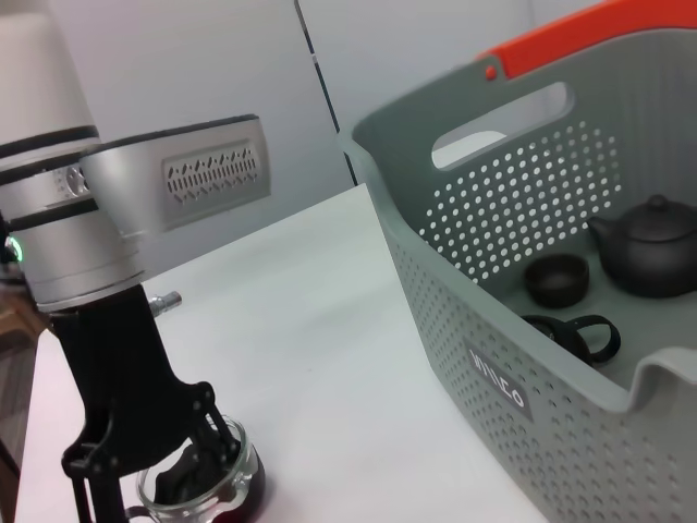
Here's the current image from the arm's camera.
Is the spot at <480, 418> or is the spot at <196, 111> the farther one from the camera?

the spot at <196, 111>

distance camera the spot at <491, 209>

~49.2 cm

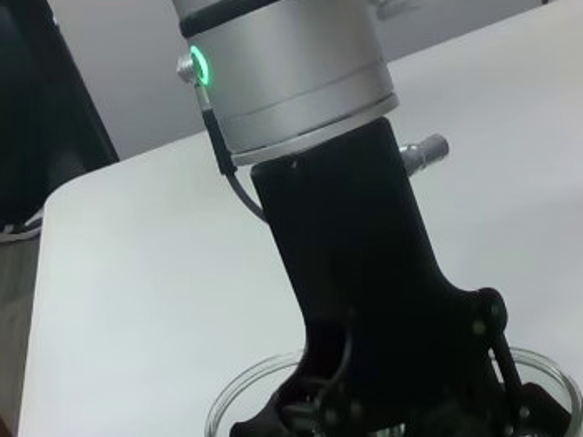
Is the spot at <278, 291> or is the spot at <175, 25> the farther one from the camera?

the spot at <175, 25>

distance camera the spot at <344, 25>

~30.1 cm

